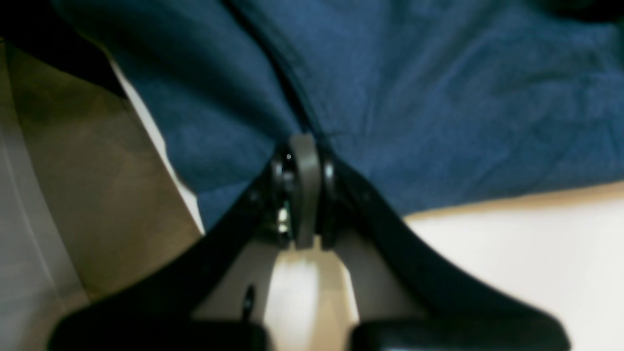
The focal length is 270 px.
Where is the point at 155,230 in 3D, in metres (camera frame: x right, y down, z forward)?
(-0.562, 0.197, 0.954)

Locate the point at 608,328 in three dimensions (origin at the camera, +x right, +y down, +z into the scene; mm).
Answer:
(149, 77, 131)

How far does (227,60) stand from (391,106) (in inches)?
2.94

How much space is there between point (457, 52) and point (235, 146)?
11.2cm

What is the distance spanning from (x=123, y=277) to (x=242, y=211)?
119.5 centimetres

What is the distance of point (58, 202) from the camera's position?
101.5 centimetres

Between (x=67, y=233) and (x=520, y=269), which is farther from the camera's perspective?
(x=67, y=233)

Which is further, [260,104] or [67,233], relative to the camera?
[67,233]

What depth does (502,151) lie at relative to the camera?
119 mm

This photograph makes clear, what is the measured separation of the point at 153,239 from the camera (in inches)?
37.69

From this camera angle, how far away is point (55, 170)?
101.2cm

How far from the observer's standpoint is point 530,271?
0.447ft

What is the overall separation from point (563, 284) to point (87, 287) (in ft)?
4.507

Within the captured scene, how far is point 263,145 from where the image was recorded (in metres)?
0.124

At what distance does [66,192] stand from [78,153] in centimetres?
15.9

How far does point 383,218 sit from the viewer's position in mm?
71

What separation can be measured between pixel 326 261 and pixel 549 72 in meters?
0.136

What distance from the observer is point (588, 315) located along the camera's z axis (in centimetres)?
13.2

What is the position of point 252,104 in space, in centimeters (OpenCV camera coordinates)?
(-2.6, -3.2, 11.8)

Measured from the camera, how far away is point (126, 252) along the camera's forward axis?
3.208 ft
